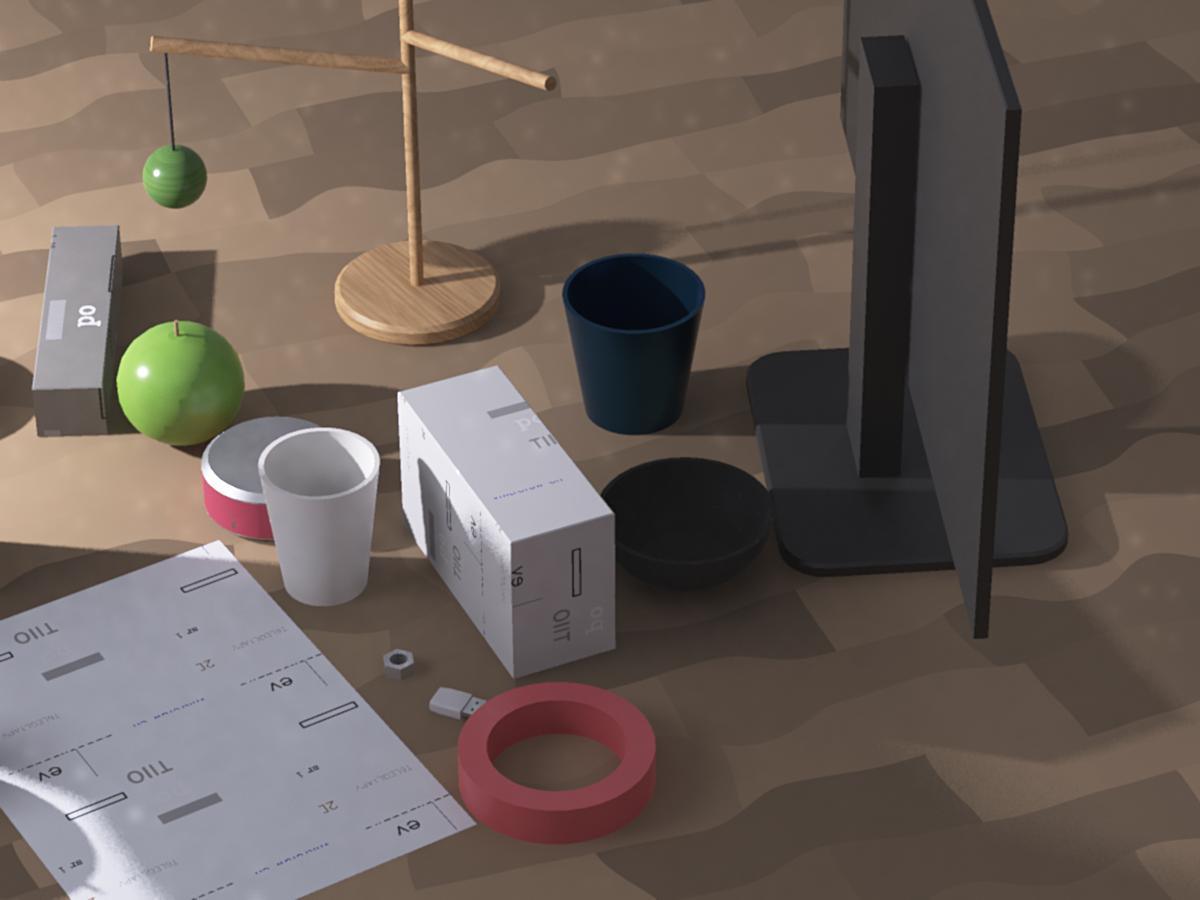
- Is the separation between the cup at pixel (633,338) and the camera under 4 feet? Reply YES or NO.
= NO
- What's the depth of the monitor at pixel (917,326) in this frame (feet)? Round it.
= 8
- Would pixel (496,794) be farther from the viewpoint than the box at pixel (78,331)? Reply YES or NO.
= NO
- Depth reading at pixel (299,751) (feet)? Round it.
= 7
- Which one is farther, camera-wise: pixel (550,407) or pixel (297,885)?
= pixel (550,407)
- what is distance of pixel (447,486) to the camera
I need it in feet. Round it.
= 8
